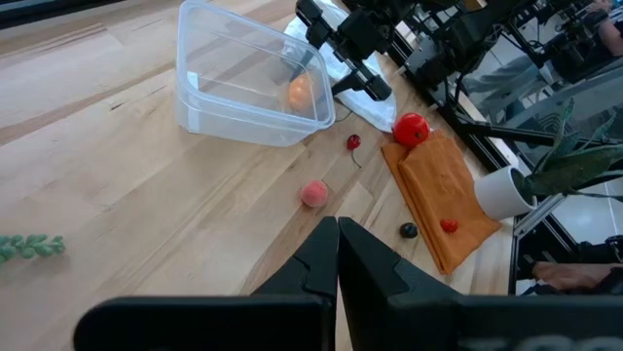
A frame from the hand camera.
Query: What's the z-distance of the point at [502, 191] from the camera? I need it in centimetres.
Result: 60.6
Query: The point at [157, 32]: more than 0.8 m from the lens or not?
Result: Nope.
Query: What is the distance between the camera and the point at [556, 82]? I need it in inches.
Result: 83.1
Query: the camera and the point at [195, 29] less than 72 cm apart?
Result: Yep.
